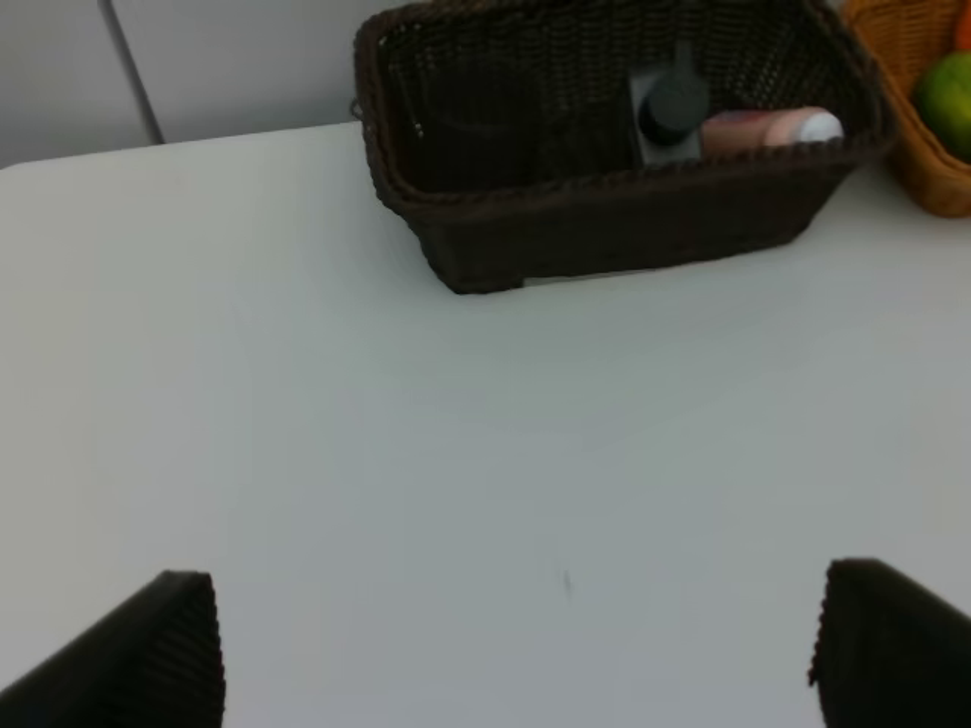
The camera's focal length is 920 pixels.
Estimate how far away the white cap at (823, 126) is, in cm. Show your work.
Actual span ≈ 2.2 cm
Edge pixels: (800, 126), (841, 126)
Span in pixels = 841 − 800 = 41 px
Depth = focal length × actual span / span in pixels = 920 × 2.2 / 41 = 49.4 cm
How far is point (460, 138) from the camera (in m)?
0.521
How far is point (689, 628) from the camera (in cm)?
45.8
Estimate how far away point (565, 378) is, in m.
0.547
